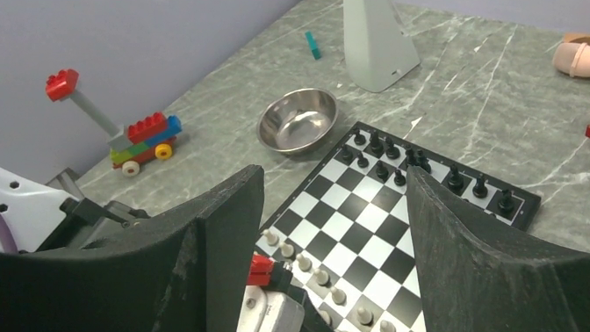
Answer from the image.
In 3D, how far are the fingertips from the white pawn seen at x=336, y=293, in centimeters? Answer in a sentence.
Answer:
The straight-line distance between the gripper tips and the white pawn seen at x=336, y=293 is 31.4 cm.
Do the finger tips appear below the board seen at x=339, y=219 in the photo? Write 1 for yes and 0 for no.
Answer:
0.
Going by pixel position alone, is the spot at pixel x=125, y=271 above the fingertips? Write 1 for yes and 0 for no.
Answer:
0.
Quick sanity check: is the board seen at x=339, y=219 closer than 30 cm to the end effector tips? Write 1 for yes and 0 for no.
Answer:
0
